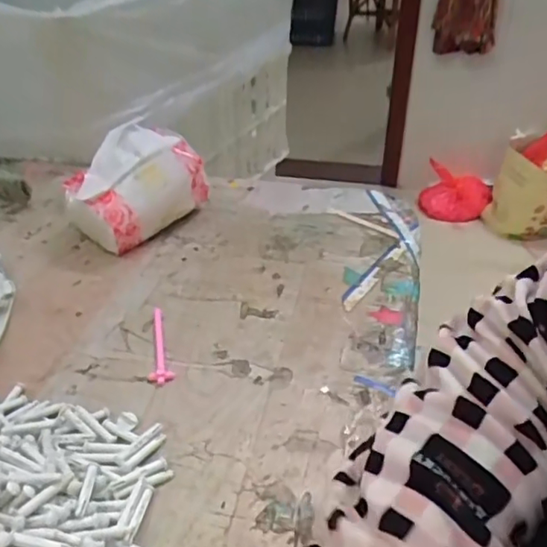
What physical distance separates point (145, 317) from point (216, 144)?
0.65m

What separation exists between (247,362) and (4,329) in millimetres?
222

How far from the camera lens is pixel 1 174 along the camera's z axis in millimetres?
676

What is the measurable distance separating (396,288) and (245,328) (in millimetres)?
151

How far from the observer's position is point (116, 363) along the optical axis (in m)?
0.46

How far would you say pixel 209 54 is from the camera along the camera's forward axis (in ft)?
3.16

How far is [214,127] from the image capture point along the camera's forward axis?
3.353 feet

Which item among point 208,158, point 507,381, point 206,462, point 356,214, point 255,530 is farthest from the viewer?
point 208,158

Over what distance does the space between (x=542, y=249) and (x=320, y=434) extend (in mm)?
1900

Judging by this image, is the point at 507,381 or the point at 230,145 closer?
the point at 507,381

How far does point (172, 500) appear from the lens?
36.0cm

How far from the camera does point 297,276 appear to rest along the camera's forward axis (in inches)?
21.46

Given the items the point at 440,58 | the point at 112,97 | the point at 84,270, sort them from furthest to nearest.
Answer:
1. the point at 440,58
2. the point at 112,97
3. the point at 84,270

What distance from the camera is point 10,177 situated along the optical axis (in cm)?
67.2

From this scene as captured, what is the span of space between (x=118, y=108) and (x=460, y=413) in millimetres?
676

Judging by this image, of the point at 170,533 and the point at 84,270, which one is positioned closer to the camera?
the point at 170,533

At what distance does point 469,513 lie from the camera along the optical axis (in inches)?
9.49

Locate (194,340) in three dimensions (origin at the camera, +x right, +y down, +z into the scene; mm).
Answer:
(-69, 58, 478)

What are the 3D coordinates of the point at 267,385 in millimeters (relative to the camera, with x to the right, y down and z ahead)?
(-5, 88, 434)

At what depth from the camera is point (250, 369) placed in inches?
17.63

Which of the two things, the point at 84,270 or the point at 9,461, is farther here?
the point at 84,270

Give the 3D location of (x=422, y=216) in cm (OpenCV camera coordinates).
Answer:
(55.5, -21.3, 206.7)

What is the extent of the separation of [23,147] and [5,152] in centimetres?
4.7
